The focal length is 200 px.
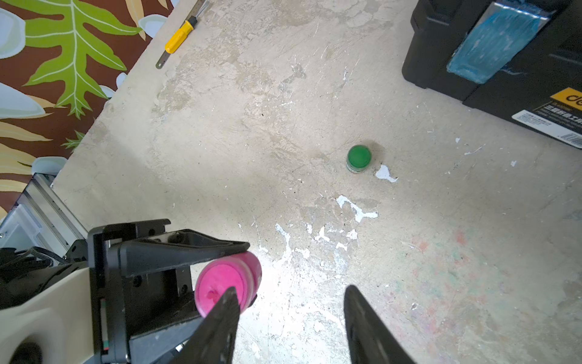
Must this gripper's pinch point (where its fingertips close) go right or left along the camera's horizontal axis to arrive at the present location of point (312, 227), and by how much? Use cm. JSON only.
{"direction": "right", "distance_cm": 3.4}

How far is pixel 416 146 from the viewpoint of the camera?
0.306 meters

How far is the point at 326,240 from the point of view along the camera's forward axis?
307mm

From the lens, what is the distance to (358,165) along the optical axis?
0.284 metres

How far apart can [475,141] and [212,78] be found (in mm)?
457

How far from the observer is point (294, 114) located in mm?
357

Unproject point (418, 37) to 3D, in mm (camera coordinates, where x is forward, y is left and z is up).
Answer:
(251, -159, 166)

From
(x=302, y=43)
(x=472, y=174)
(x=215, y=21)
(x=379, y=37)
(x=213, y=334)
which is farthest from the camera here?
(x=215, y=21)

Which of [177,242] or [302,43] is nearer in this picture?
[177,242]

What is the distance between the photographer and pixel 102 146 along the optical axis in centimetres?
43.3

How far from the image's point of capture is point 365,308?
7.8cm

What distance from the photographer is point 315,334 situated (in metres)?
0.286

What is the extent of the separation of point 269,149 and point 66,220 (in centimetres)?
44.7

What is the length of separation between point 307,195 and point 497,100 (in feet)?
0.901

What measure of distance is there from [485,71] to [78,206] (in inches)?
27.44

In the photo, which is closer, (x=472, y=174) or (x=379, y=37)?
(x=472, y=174)

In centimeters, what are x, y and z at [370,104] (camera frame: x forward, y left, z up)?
(33.3, -13.2, 11.7)

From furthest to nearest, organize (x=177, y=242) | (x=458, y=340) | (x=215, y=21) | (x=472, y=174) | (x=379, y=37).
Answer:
(x=215, y=21), (x=379, y=37), (x=472, y=174), (x=458, y=340), (x=177, y=242)

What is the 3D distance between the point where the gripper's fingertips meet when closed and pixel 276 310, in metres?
0.244

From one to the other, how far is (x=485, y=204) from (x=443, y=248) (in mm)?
80

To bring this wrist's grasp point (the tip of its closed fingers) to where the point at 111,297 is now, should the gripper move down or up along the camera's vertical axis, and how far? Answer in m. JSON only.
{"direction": "down", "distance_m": 0.021}

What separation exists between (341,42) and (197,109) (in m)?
0.294

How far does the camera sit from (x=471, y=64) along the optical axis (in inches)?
8.93

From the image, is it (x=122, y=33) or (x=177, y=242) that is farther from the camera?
(x=122, y=33)

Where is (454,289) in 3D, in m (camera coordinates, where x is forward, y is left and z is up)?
(0.264, -0.214, -0.130)

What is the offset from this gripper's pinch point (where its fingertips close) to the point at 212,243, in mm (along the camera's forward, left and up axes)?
(78, 66, 2)

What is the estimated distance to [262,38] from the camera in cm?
40.2
